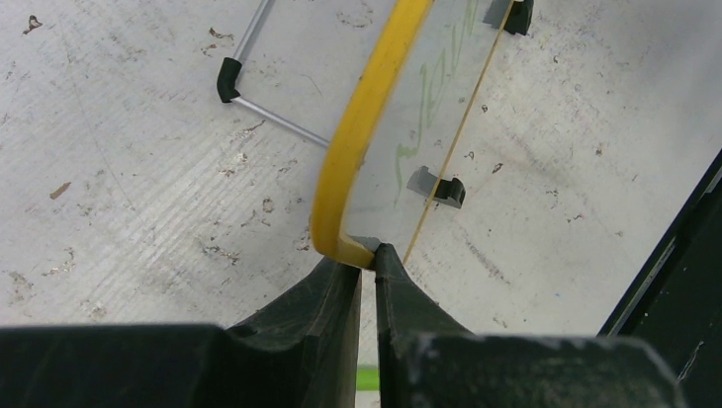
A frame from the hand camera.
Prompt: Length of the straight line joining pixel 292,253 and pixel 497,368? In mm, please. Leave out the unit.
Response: 248

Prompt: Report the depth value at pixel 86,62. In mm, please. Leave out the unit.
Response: 250

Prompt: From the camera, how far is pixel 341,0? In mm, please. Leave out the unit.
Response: 286

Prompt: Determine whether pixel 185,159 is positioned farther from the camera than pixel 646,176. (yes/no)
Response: No.

